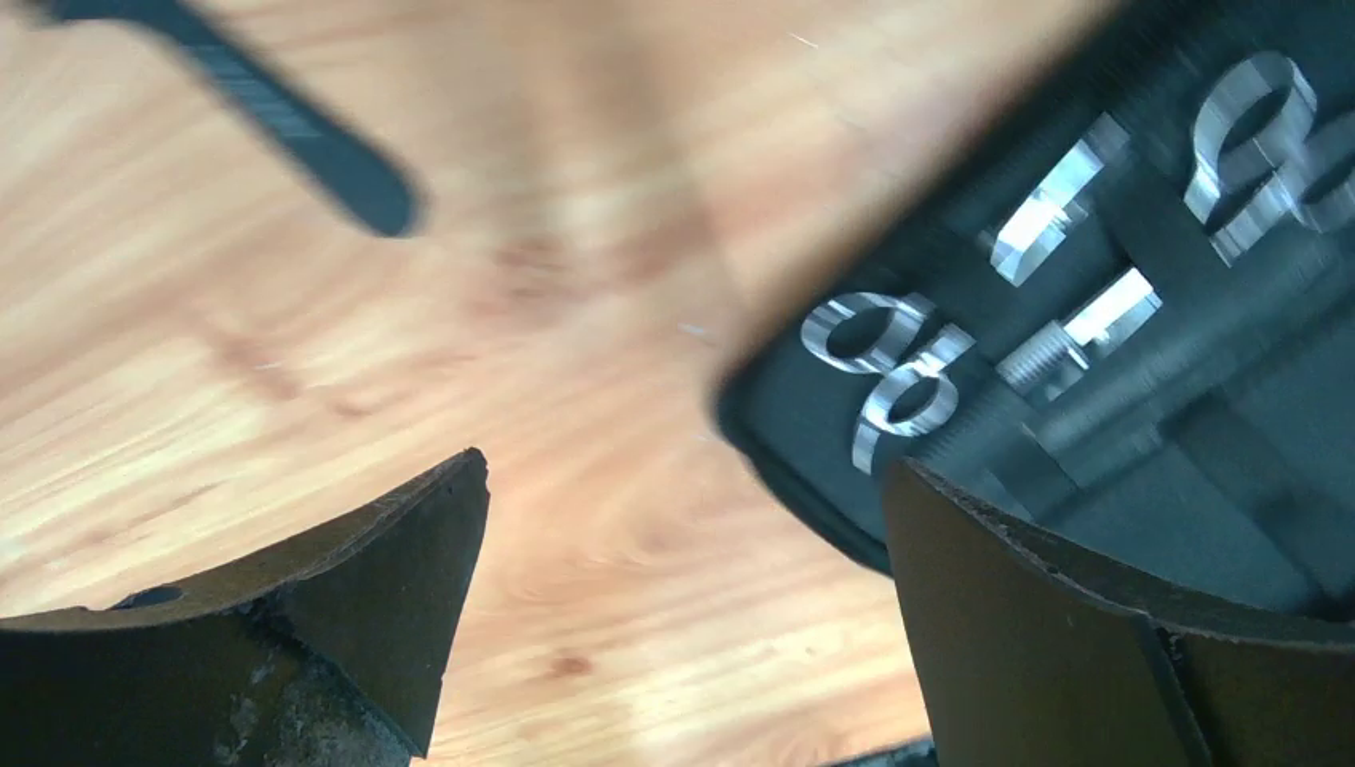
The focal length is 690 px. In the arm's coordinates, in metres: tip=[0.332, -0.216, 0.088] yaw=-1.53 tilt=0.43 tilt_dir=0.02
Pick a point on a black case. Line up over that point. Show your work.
Black case: at (1178, 464)
Going straight down, the gripper lands at: (682, 339)
Offset right in the image ~ 0.166 m
Offset up in the image ~ -0.039 m
Image right, in the arm's axes = (cos(yaw), sin(yaw)) = (cos(-1.53), sin(-1.53)) = (0.041, -0.999)
Image up, in the arm's axes = (-sin(yaw), cos(yaw)) = (0.999, 0.041)
Move = offset right * image right + offset up * image up = 0.166 * (0.041, -0.999) + (-0.039) * (0.999, 0.041) = (-0.032, -0.167) m
Target = tip + move = (0.332, -0.216) + (-0.032, -0.167) = (0.300, -0.383) m
Distance to move = sqrt((-0.032)**2 + (-0.167)**2) = 0.170 m
Lined up already (within 0.02 m)? 0.170 >= 0.02, so no
